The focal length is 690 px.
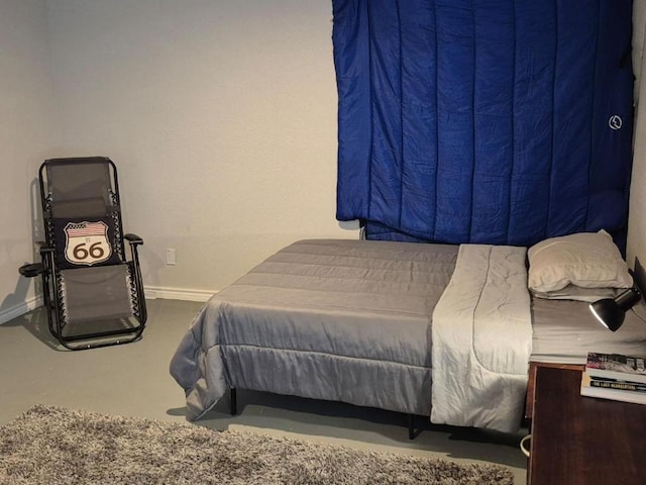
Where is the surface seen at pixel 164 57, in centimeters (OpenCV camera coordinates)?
(-102, -119, 443)

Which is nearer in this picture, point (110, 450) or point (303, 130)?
point (110, 450)

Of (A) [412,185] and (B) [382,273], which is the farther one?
(A) [412,185]

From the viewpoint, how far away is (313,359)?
2.86 metres

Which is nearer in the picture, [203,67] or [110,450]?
[110,450]

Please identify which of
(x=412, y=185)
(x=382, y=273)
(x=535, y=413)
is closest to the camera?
(x=535, y=413)

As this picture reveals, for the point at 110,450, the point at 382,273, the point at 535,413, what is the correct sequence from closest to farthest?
the point at 535,413, the point at 110,450, the point at 382,273

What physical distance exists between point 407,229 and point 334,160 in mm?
624

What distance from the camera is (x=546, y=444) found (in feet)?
5.76

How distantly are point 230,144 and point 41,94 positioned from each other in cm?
133

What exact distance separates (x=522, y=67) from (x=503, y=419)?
198cm

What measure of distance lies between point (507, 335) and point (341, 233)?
1.84 metres

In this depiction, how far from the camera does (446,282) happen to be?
3160 millimetres

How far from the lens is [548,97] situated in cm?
370

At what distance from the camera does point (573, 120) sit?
12.1 feet

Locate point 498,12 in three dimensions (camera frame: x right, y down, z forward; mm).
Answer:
(932, -1222, 3680)

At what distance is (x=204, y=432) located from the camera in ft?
9.49

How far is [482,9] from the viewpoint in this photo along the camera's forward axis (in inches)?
146

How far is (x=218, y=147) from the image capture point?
4445 millimetres

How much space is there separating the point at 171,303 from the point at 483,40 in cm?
256

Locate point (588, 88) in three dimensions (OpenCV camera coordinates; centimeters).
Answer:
(139, -81, 362)

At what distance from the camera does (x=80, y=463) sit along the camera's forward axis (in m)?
2.66

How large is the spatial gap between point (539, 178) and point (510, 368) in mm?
1532
